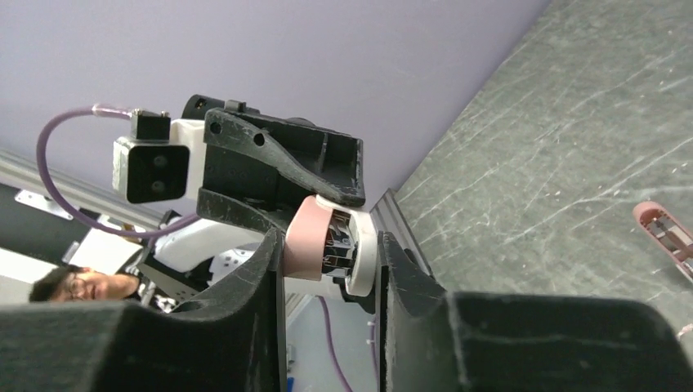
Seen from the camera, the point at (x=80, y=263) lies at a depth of 83.3cm.
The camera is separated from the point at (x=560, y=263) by 40.3cm.
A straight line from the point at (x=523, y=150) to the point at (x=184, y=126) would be 46.7cm long.
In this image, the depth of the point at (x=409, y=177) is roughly 76.4cm.
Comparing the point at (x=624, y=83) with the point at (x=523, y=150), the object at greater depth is the point at (x=523, y=150).
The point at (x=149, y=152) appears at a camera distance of 22.8cm.
